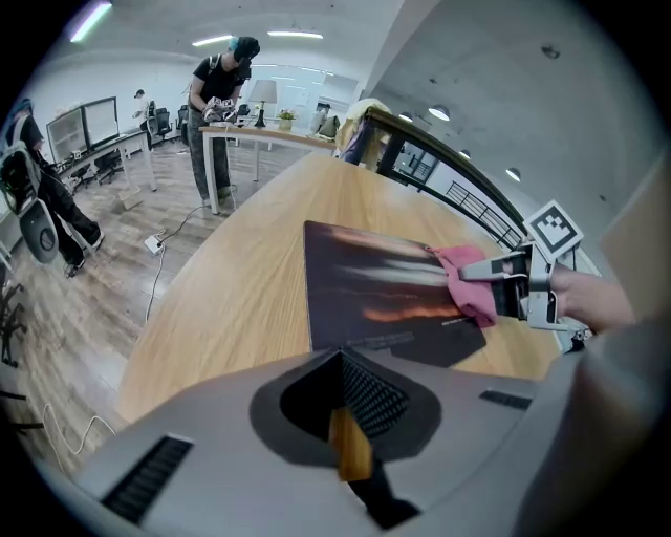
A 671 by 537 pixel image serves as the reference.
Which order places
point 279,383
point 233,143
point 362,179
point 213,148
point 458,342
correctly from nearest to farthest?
point 279,383
point 458,342
point 362,179
point 213,148
point 233,143

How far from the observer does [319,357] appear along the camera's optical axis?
0.095 meters

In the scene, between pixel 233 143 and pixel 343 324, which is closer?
pixel 343 324

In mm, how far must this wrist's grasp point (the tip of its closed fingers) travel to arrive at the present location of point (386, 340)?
40

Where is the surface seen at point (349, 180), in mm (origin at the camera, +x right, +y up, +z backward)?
(40, 246, -401)

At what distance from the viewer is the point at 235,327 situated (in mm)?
97

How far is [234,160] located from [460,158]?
128.88 inches

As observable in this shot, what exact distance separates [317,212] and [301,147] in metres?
0.968

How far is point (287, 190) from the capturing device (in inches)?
10.05

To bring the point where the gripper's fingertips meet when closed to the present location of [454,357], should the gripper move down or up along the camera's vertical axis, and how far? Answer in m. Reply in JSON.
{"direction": "down", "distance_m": 0.039}

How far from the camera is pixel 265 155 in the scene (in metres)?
2.741

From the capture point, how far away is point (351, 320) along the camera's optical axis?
0.424 ft

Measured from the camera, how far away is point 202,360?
7.5cm

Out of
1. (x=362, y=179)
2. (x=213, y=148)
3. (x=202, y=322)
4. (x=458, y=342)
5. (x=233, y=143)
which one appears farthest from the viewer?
(x=233, y=143)

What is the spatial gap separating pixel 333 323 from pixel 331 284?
0.039 meters

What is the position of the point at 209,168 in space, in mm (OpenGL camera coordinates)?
(-972, 782, -894)

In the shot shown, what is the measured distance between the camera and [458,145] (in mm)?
3793

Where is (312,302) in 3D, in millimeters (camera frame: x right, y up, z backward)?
(-19, -28, -129)

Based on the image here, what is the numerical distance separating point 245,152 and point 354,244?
13.199 feet

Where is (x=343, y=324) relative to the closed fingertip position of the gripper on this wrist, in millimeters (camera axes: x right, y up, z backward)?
(-1, 8, -14)

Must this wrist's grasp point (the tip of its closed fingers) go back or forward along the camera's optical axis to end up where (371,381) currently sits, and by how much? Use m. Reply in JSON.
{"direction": "back", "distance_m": 0.041}

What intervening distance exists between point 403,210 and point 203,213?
167.9 centimetres

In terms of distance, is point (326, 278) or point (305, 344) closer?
point (305, 344)

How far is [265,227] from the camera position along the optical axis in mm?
176

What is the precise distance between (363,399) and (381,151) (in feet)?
3.066

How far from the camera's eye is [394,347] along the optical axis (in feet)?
0.401

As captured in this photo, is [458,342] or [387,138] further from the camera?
[387,138]
